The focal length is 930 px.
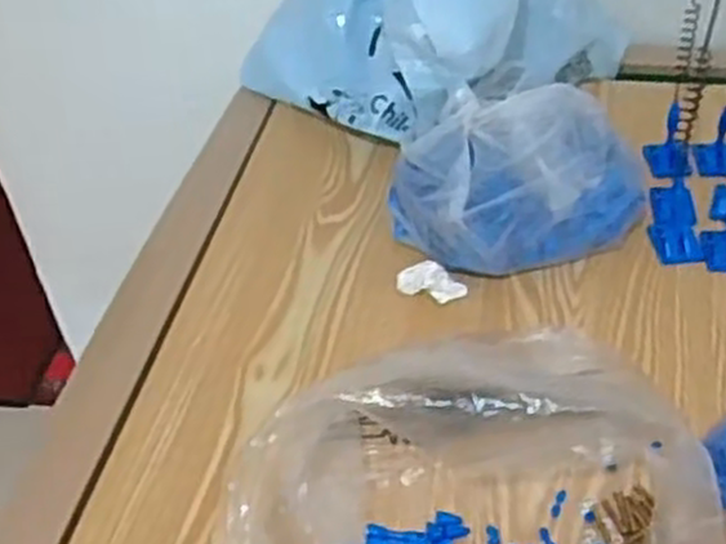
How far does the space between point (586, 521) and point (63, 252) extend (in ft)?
3.47

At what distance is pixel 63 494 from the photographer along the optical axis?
61.5 cm

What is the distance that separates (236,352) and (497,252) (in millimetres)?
207

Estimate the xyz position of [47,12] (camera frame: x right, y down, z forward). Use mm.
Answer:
(-430, -354, 1277)

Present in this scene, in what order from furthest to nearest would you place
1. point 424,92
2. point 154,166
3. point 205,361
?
point 154,166
point 424,92
point 205,361

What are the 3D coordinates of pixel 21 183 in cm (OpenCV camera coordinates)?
(-50.1, -12.9, 137.5)

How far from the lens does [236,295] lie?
0.74 meters

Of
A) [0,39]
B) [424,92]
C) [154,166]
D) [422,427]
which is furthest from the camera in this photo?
[154,166]

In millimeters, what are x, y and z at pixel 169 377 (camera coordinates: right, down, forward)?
(-142, 77, 685)

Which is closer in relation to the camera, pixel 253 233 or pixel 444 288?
pixel 444 288

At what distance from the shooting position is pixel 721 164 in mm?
812

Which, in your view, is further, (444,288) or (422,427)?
(444,288)

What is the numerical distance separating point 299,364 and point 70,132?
32.55 inches

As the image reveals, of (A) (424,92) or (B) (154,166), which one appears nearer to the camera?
(A) (424,92)

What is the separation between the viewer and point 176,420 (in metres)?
0.65

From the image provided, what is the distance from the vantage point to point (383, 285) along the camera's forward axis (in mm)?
737

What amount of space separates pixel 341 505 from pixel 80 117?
3.128 feet

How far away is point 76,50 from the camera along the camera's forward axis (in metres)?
1.31

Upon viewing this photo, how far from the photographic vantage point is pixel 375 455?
603 mm

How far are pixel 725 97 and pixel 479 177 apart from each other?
26.2cm

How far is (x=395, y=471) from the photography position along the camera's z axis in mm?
597

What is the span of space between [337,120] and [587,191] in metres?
0.26

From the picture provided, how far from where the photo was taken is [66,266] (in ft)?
4.69
